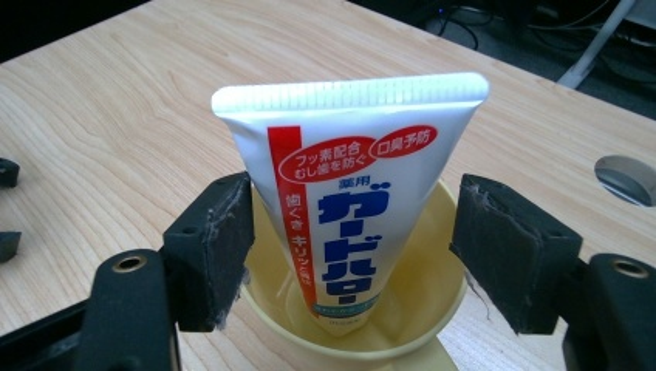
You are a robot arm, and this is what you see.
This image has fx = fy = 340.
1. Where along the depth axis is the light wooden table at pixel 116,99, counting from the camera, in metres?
0.323 metres.
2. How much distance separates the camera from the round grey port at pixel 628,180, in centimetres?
26.9 centimetres.
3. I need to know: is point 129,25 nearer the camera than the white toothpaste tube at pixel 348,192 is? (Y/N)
N.
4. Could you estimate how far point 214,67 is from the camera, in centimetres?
35.2 centimetres.
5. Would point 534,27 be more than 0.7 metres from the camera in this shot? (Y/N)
Y.
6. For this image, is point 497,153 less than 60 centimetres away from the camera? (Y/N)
Y.
